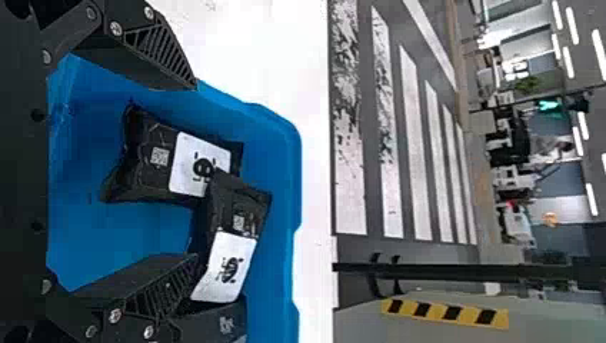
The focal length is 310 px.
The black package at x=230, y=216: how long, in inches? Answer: 4.6
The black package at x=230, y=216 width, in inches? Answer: 2.5
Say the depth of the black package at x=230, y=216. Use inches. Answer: 11.7
